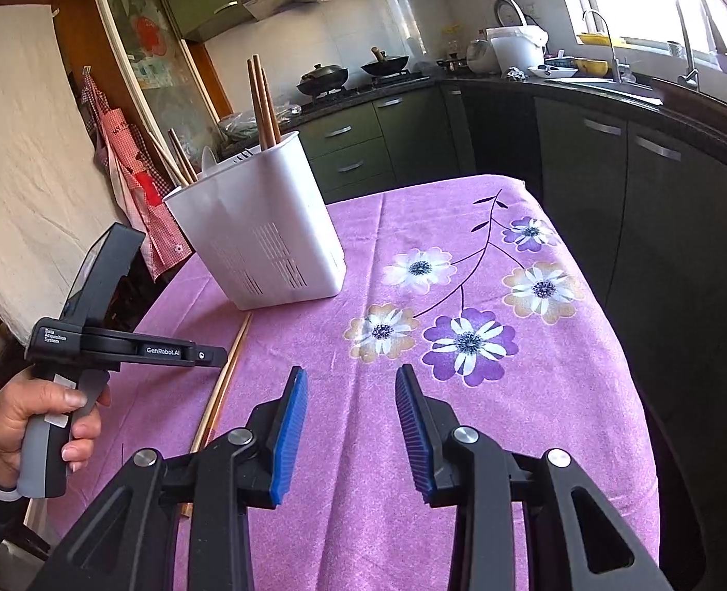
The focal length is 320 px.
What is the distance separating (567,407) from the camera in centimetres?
16.2

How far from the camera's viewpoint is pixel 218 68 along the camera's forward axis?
162.7 cm

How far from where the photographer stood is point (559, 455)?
2.60 inches

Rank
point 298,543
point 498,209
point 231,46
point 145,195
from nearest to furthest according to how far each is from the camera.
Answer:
1. point 298,543
2. point 498,209
3. point 145,195
4. point 231,46

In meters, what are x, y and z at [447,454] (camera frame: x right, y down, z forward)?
(0.023, 0.042, 0.075)

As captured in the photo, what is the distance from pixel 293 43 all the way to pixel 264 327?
2.198 meters

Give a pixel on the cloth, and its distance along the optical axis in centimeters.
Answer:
(463, 341), 23.0 centimeters

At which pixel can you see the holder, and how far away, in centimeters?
[257,237], 27.7 centimeters

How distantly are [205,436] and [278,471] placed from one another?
20.2cm

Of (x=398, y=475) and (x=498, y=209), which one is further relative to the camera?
(x=498, y=209)

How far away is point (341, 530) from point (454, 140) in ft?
6.246

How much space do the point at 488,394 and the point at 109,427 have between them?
0.394m

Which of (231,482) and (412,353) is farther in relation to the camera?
(412,353)

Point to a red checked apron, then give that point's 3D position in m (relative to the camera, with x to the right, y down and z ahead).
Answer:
(133, 175), at (-0.922, -0.493, 0.972)

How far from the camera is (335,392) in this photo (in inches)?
9.03

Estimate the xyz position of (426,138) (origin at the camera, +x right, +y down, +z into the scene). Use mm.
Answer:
(368, -894, 1649)

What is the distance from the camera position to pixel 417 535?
136 mm

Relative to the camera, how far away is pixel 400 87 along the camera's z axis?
4.792 ft

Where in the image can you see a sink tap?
(686, 25)

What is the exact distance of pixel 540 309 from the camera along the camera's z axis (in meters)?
0.226

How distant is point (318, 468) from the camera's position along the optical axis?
0.185m
